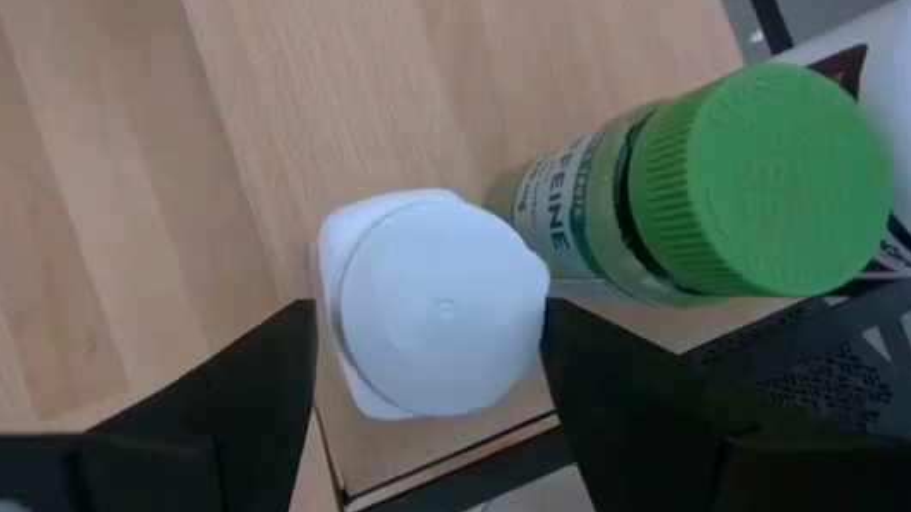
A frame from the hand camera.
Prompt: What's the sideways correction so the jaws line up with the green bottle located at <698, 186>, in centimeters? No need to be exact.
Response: Right: 5 centimeters

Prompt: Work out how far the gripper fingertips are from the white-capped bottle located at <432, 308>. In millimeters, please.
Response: 10 millimeters

